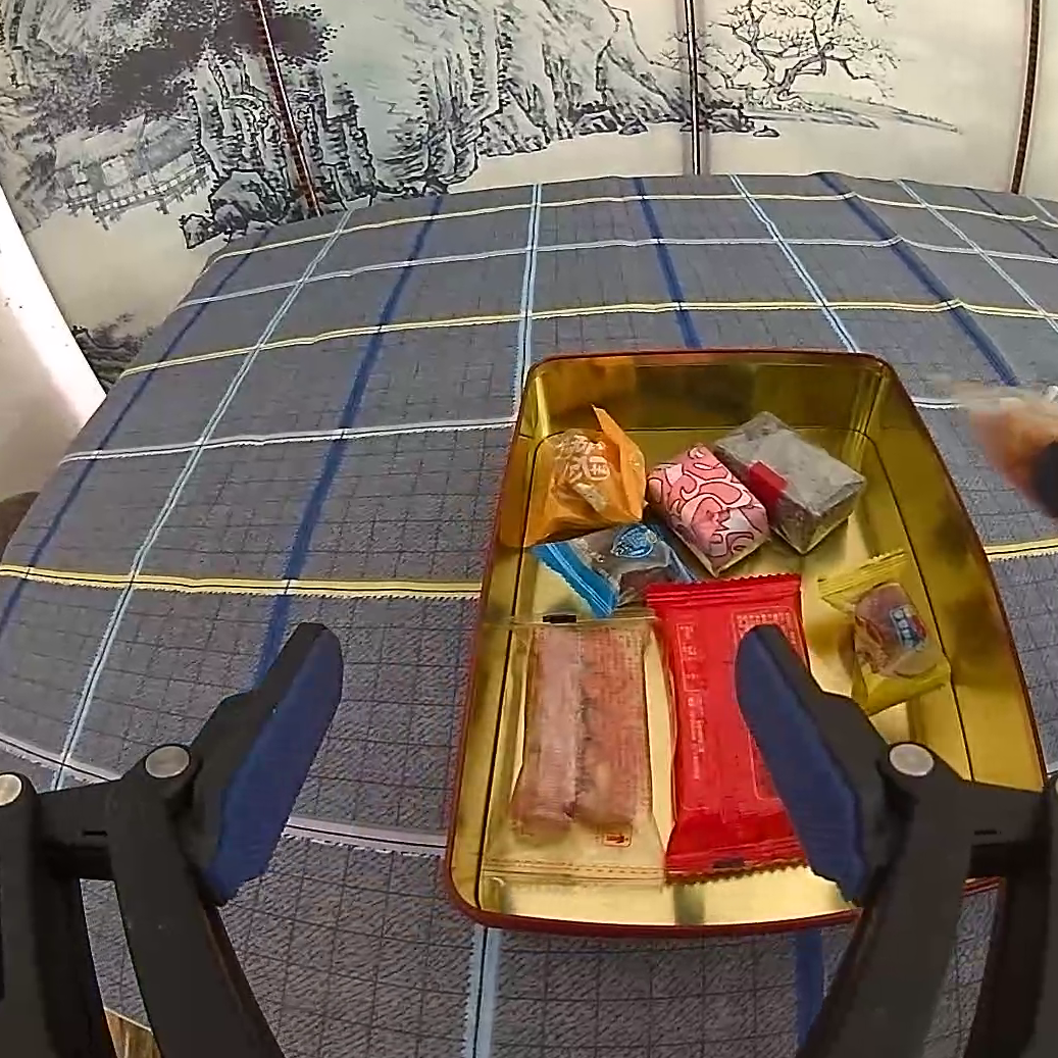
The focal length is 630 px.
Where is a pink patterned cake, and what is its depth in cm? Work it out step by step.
Location: (707, 505)
Edge pixels: (666, 462), (750, 554)
Span in the image = √((750 - 666)² + (554 - 462)²) = 125 px
Actual span ≈ 5.4 cm
Distance from the camera = focal length × actual span / span in the image = 630 × 5.4 / 125 = 27.2 cm
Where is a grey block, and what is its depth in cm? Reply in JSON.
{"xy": [794, 480], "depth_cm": 25.1}
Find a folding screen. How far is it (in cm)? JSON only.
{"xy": [442, 31], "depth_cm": 59.3}
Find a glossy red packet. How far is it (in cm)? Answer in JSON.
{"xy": [722, 745], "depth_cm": 18.7}
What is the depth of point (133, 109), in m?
0.591
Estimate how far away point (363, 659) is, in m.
0.246
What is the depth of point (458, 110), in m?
0.668
